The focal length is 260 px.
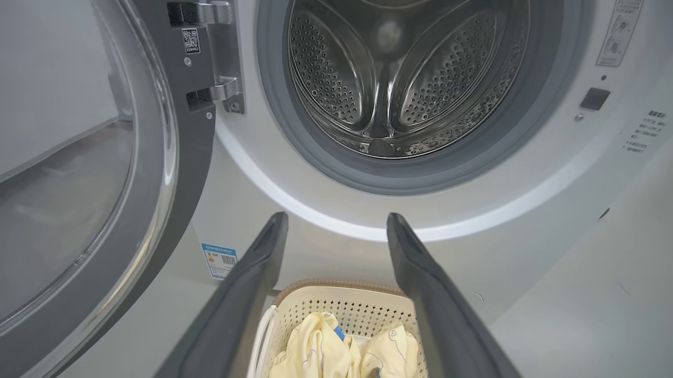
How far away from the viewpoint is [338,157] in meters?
0.34

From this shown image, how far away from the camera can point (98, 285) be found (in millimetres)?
167

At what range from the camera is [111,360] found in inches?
15.89

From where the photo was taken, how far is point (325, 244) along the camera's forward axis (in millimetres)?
407

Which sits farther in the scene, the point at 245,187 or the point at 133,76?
the point at 245,187

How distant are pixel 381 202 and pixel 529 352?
0.44m

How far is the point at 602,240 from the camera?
2.537 feet

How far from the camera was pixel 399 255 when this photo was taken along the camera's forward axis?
8.6 centimetres

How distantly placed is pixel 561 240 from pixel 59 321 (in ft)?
1.70

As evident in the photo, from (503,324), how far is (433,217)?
352 millimetres

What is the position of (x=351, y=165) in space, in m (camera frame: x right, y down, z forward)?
(0.021, -0.024, 0.347)

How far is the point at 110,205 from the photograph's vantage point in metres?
0.20

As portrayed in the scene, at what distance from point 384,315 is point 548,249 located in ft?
0.87

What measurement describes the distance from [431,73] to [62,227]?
0.62 metres

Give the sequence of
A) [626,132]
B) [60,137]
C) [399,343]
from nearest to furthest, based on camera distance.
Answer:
[60,137] < [626,132] < [399,343]

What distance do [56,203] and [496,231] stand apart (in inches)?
17.74

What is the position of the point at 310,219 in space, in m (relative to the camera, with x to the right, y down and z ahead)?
(-0.037, 0.054, 0.384)

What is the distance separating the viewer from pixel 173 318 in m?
0.47

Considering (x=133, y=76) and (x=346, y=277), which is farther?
(x=346, y=277)

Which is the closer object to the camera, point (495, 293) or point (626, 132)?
point (626, 132)

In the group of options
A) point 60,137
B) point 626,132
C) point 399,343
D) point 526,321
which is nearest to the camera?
point 60,137

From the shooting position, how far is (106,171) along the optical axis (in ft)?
0.62

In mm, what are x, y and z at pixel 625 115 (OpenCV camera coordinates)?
(290, -69, 244)
